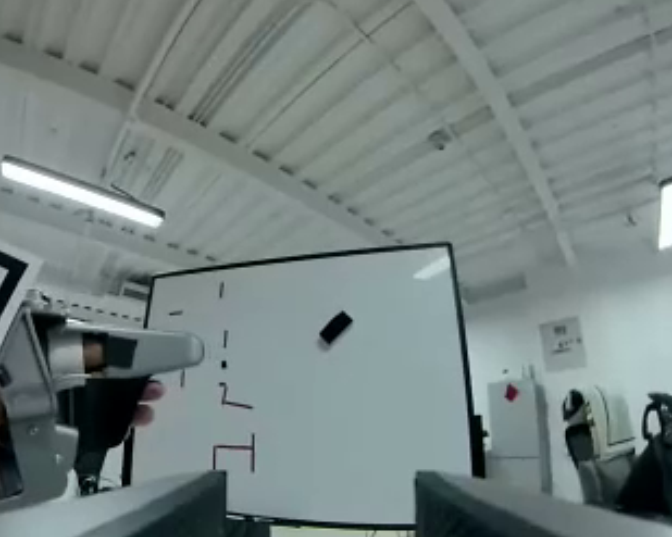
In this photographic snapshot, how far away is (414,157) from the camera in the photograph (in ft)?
7.891

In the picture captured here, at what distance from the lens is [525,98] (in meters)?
1.873

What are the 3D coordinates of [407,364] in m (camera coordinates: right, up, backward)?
(0.223, -0.290, -0.962)

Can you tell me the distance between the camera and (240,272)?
1.208 metres

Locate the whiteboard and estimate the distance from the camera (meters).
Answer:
(316, 388), 0.974 meters

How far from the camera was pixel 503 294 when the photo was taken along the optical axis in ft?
13.743

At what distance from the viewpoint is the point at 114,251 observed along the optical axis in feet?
9.934

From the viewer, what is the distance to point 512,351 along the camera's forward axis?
3815 mm

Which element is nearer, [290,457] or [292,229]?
[290,457]

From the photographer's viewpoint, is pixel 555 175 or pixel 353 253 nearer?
pixel 353 253

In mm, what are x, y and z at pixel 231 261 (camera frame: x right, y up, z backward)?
(-1240, 93, -3790)

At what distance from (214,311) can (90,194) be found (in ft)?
5.003

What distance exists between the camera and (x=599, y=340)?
3.072 m

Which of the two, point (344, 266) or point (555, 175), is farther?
point (555, 175)

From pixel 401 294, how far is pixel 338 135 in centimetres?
153.0

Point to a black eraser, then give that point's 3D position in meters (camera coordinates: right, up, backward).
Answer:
[333, 327], at (-0.006, -0.188, -1.035)

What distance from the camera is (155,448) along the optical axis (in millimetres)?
958

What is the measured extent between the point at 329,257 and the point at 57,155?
2.469 metres

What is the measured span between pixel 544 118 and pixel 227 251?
10.441ft
